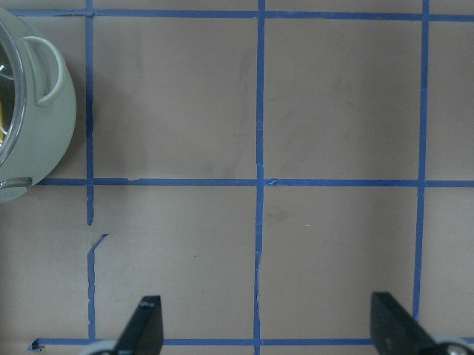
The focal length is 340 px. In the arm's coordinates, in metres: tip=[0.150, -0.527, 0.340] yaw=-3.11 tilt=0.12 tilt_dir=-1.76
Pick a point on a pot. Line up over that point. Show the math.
Pot: at (37, 89)
Where the gripper would land: (243, 222)
Gap right in the picture ≈ -0.219 m
Gap up in the picture ≈ 0.160 m
Picture right, in the arm's axes = (cos(yaw), sin(yaw)) = (cos(-3.11), sin(-3.11)) = (-1.000, -0.032)
Picture up, in the arm's axes = (-sin(yaw), cos(yaw)) = (0.032, -1.000)
Move = gap right × picture right + gap up × picture up = -0.219 × (-1.000, -0.032) + 0.160 × (0.032, -1.000) = (0.224, -0.153) m
Target = tip + move = (0.150, -0.527) + (0.224, -0.153) = (0.374, -0.680) m
Length of the move = √(0.224² + (-0.153)²) = 0.271 m
Lined up already (within 0.02 m)? 0.271 ≥ 0.02, so no
